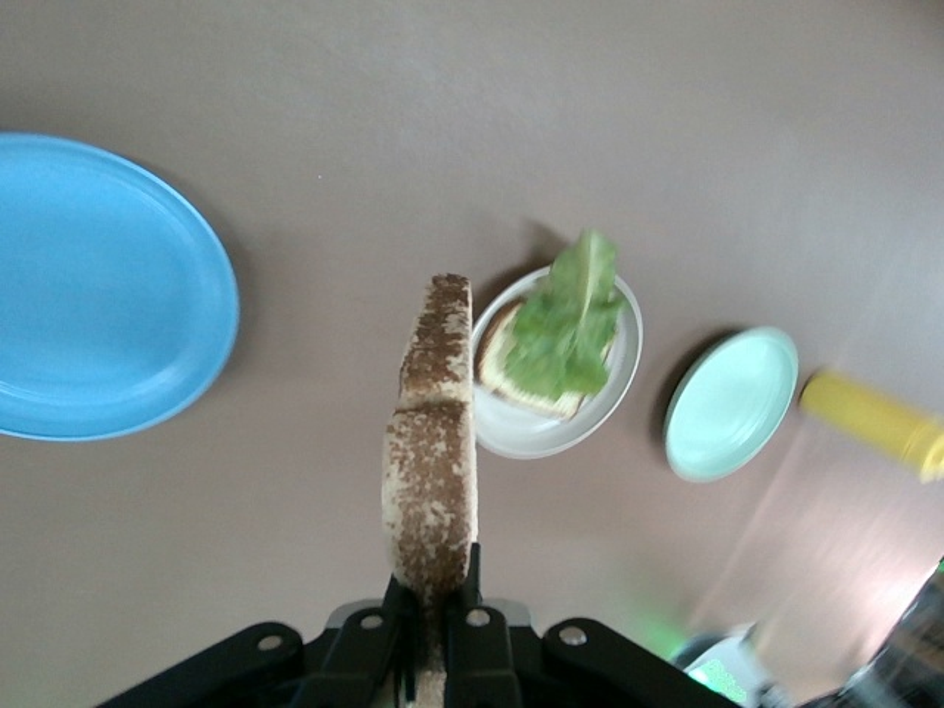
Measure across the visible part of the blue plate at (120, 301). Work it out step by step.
Physical size ≈ 19.3 cm
Opposite edges: (119, 157), (119, 434)
Size in pixels = 434 - 157 = 277 px
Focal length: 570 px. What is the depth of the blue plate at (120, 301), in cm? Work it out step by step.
Depth = focal length × physical size / size in pixels = 570 × 19.3 / 277 = 39.7 cm
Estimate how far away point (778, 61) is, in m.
0.539
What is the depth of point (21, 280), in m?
0.355
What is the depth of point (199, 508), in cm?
47.8
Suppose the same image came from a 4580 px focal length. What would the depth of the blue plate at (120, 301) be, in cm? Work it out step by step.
Depth = focal length × physical size / size in pixels = 4580 × 19.3 / 277 = 319.1 cm
